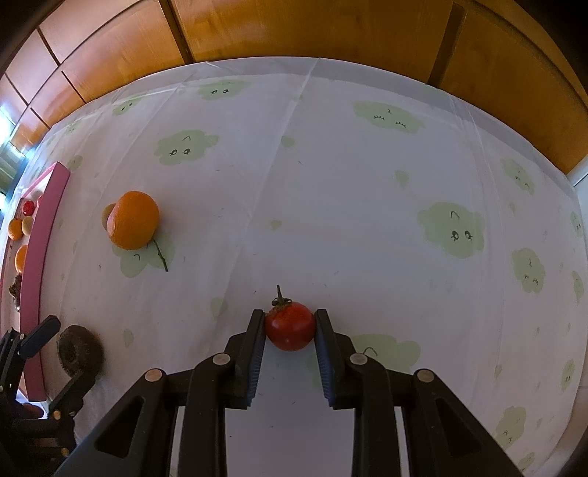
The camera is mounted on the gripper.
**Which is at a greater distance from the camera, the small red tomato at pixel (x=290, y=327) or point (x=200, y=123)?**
point (x=200, y=123)

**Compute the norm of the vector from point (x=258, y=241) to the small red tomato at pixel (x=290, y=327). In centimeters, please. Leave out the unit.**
5.8

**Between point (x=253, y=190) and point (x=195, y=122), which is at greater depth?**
point (x=195, y=122)

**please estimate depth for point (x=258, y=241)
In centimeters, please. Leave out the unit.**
13.7

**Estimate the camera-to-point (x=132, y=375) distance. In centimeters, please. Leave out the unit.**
11.3

